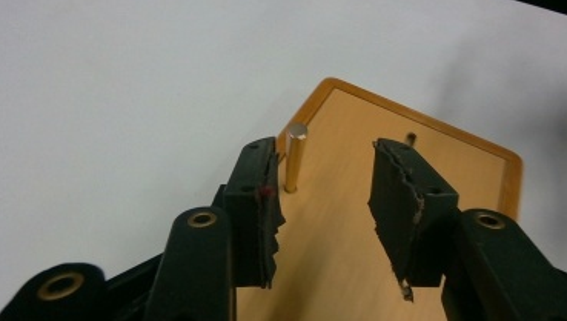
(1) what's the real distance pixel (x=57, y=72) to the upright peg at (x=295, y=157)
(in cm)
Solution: approx. 18.3 centimeters
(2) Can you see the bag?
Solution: no
